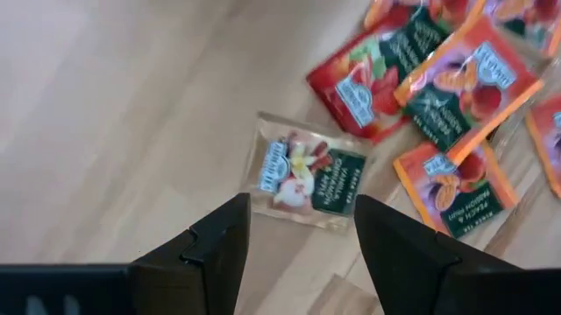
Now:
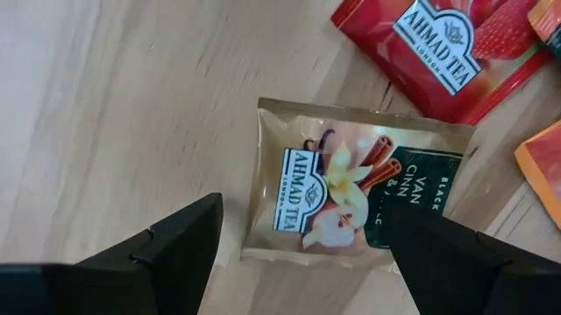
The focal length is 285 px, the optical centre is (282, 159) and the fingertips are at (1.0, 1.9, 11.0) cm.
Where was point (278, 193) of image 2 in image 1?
[262, 166]
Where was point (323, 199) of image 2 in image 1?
[287, 173]
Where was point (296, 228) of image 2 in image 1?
[271, 190]
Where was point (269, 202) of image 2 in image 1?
[257, 171]
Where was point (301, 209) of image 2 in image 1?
[274, 177]
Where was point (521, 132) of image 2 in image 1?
[397, 153]
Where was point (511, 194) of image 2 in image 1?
[394, 188]
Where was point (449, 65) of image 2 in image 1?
[359, 111]
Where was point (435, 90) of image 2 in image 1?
[352, 123]
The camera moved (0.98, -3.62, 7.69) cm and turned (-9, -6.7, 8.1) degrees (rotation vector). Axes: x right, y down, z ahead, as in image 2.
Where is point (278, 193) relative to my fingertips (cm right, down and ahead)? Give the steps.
In image 1: (262, 166)
Lens distortion: small
With the camera's turn undone = (262, 166) rotated by (9, 6.7, -8.1) degrees = (293, 122)
Disparity in y = 122 − 193 = -71 px
Pixels from centre = 122 − 159 = -37 px
Depth = (focal length × move down − pixels from centre × move ahead) ÷ disparity = (285 × (-3.62) − (-37) × 7.69) ÷ (-71) = (-1031.7 − (-284.53)) ÷ (-71) = -747.17 ÷ (-71) = 10.5 cm
Right of the camera = (x − centre x) × depth ÷ focal length = (278 − 282) × 10.5 ÷ 285 = -0.1 cm
Down from the camera = (y − centre y) × depth ÷ focal length = (193 − 159) × 10.5 ÷ 285 = 1.3 cm
From the fingertips = (right, down, depth) − fingertips = (-0.1, 1.3, 10.5) − (1.0, 1.9, 11.0) = (-1.1, -0.6, -0.5) cm
Would the fingertips close on that exact spot? yes
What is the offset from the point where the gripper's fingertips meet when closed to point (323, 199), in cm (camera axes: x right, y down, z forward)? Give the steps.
In image 1: (287, 173)
Lens distortion: small
With the camera's turn undone = (287, 173) rotated by (9, 6.7, -8.1) degrees = (319, 125)
Disparity in y = 125 − 199 = -74 px
Pixels from centre = 125 − 159 = -34 px
Depth = (focal length × move down − pixels from centre × move ahead) ÷ disparity = (285 × (-3.62) − (-34) × 7.69) ÷ (-74) = (-1031.7 − (-261.46)) ÷ (-74) = -770.24 ÷ (-74) = 10.4 cm
Right of the camera = (x − centre x) × depth ÷ focal length = (323 − 282) × 10.4 ÷ 285 = 1.5 cm
Down from the camera = (y − centre y) × depth ÷ focal length = (199 − 159) × 10.4 ÷ 285 = 1.5 cm
From the fingertips = (right, down, depth) − fingertips = (1.5, 1.5, 10.4) − (1.0, 1.9, 11.0) = (0.5, -0.4, -0.6) cm
Would the fingertips close on that exact spot? yes
